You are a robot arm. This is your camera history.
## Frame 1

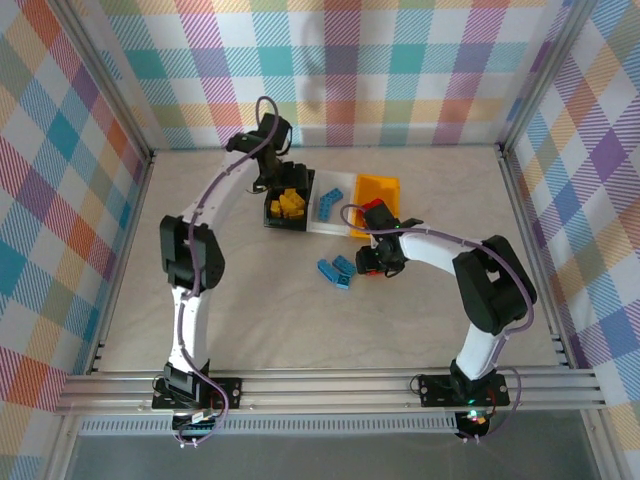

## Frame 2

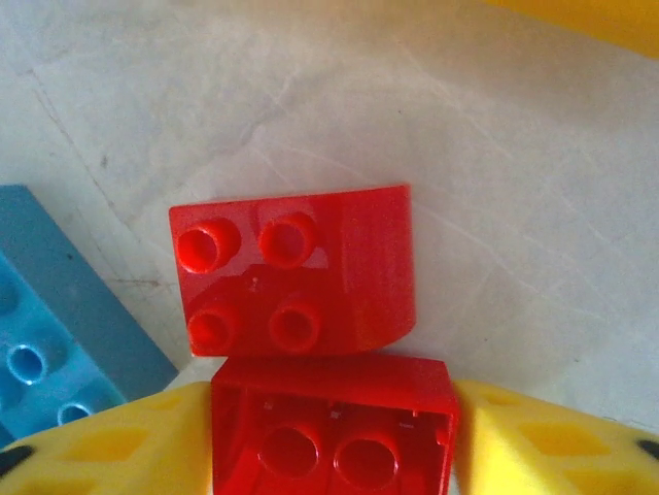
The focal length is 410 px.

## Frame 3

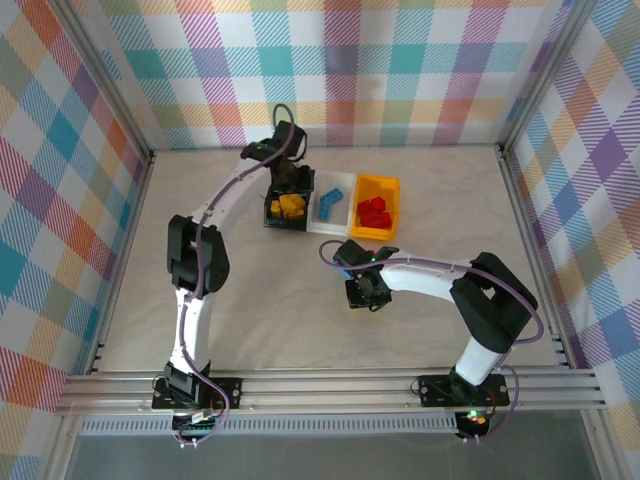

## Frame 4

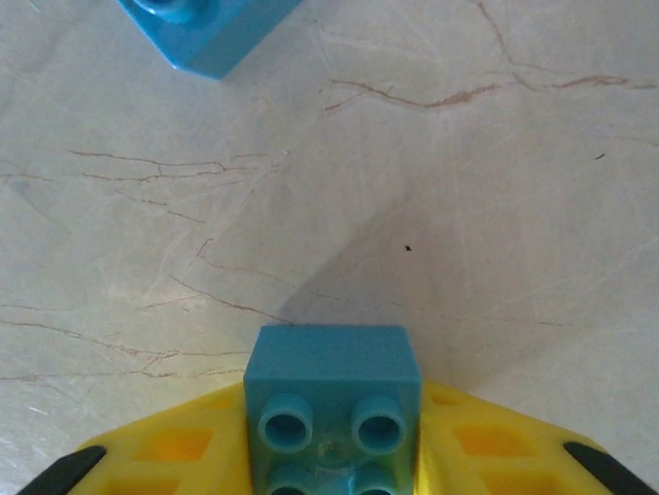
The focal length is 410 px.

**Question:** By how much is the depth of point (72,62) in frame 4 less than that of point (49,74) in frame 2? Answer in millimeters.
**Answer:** 20 mm

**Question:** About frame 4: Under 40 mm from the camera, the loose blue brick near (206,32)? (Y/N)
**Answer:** N

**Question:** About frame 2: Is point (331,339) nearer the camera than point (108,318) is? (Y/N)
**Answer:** Y

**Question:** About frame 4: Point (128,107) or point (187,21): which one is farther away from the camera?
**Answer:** point (128,107)

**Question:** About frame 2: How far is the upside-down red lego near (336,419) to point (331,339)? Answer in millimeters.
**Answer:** 19 mm

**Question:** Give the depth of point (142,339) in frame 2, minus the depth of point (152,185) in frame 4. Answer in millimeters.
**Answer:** 22 mm

